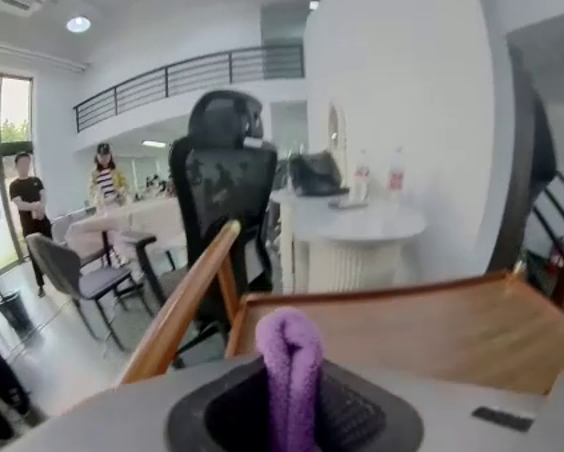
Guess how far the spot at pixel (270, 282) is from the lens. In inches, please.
32.6 inches
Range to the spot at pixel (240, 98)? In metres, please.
0.569 metres
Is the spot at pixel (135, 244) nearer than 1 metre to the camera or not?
yes
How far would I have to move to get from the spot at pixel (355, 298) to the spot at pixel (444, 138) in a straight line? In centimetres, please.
68.0 centimetres
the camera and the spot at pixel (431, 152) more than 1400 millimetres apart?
no
